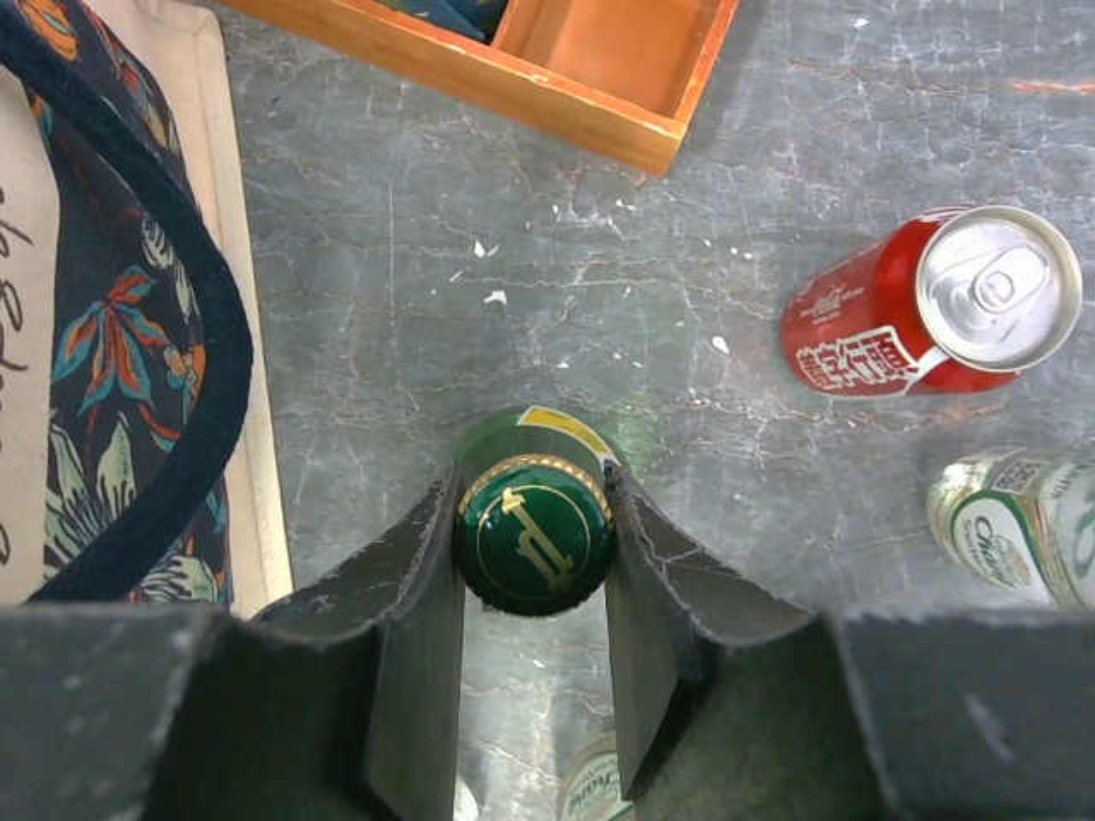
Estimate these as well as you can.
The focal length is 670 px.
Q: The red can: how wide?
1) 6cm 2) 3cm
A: 1)
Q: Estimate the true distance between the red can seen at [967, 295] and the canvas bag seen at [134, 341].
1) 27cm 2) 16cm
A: 1)
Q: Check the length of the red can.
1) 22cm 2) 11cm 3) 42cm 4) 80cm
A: 2)
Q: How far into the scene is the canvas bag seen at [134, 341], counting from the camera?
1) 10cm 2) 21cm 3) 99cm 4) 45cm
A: 2)
